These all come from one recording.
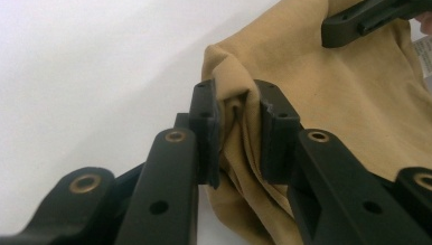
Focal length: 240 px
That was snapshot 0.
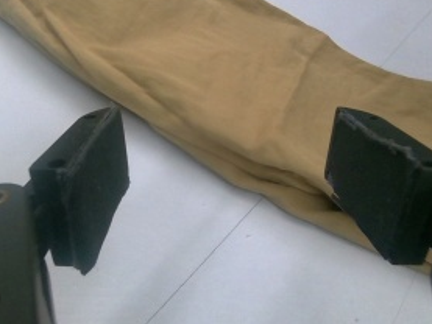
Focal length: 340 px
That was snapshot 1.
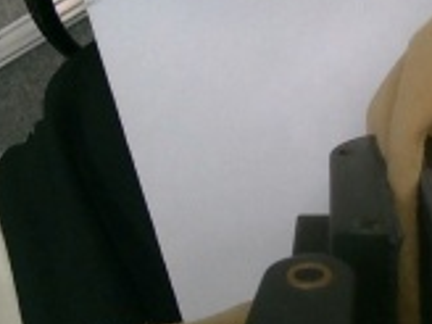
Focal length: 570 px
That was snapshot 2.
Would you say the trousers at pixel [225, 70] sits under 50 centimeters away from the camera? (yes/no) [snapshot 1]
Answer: yes
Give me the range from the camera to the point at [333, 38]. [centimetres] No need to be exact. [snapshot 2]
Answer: About 15 centimeters.
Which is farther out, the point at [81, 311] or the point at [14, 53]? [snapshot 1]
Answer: The point at [14, 53] lies farther out.
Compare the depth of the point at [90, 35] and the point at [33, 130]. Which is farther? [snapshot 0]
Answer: The point at [90, 35] is more distant.
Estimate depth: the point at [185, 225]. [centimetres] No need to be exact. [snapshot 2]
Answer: About 15 centimeters.
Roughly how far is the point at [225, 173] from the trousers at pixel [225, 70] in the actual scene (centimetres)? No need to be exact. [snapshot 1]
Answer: Around 8 centimeters.
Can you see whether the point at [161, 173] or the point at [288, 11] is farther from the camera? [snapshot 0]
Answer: The point at [288, 11] is more distant.
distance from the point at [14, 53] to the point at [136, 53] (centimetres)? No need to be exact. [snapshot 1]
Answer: Around 9 centimeters, point to point.
